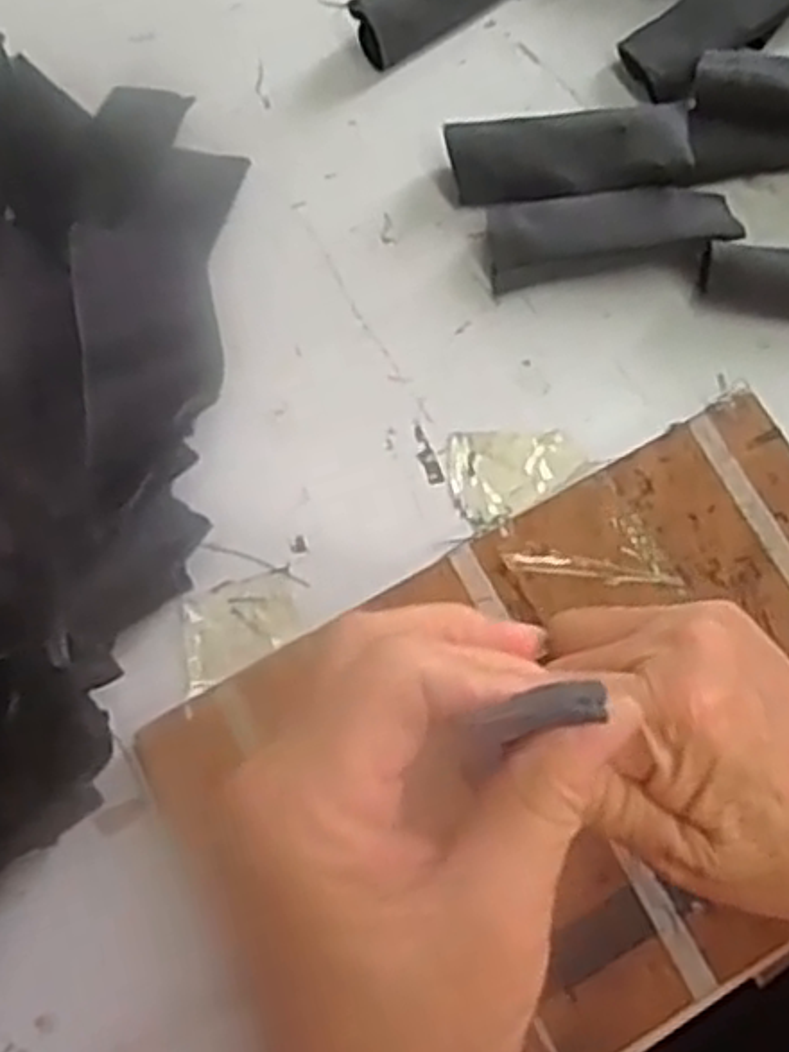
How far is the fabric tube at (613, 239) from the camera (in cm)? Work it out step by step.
Edge pixels: (485, 256), (727, 203)
Real size: about 10.6 cm
Apparent size = sqrt((727 - 485)^2 + (256 - 203)^2) = 248 px
Focal length: about 1140 px
Depth = focal length * real size / apparent size = 1140 * 10.6 / 248 = 48.7 cm
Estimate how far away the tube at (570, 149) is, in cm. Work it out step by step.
Edge pixels: (450, 168), (691, 142)
Real size: about 10.5 cm
Apparent size = sqrt((691 - 450)^2 + (168 - 142)^2) = 242 px
Depth = focal length * real size / apparent size = 1140 * 10.5 / 242 = 49.5 cm
